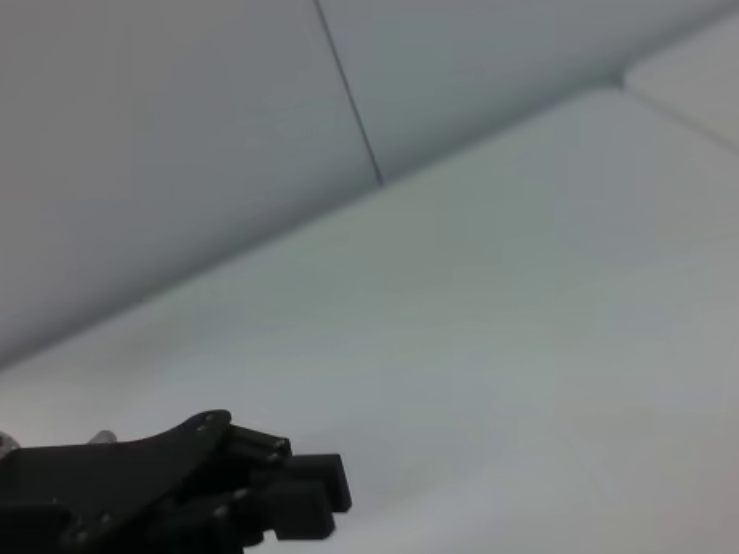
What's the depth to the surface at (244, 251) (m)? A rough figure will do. Maybe 0.71m.
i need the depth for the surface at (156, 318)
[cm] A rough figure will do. Maybe 67cm.
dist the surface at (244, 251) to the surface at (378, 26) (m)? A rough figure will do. Estimated: 0.19m.
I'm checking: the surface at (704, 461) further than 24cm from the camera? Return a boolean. True
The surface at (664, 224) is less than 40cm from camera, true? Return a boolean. False
